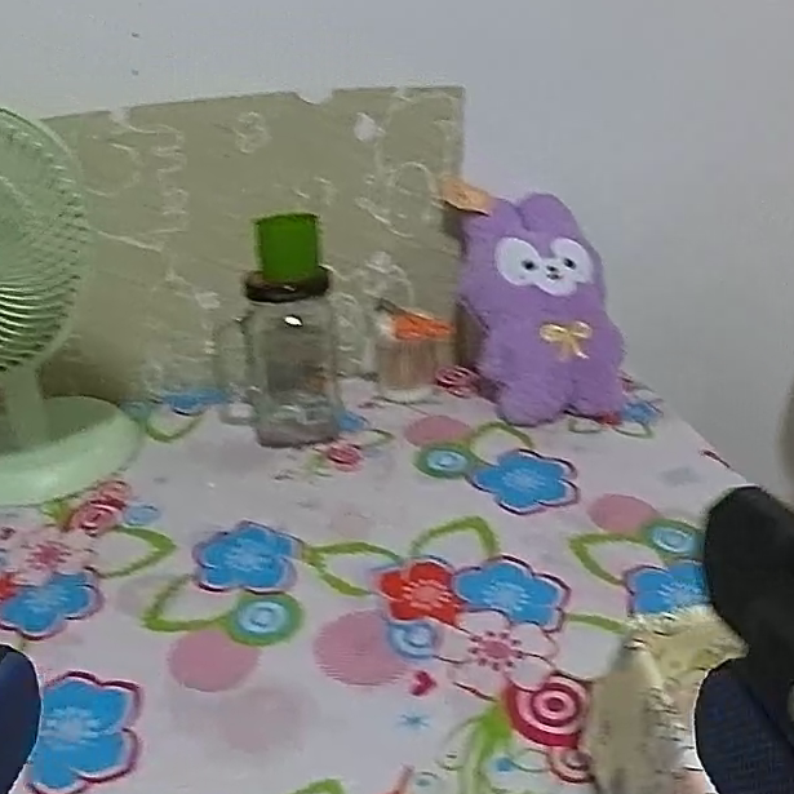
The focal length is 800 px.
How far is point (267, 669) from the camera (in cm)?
43.9
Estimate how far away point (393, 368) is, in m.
0.741
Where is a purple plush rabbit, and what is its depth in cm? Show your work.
Location: (529, 271)
Endpoints: (481, 327), (604, 294)
Apparent span = √((604 − 481)² + (327 − 294)²) = 127 px
True span ≈ 11.9 cm
Depth = focal length × true span ÷ apparent span = 800 × 11.9 ÷ 127 = 75.0 cm
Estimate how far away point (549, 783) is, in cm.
35.4
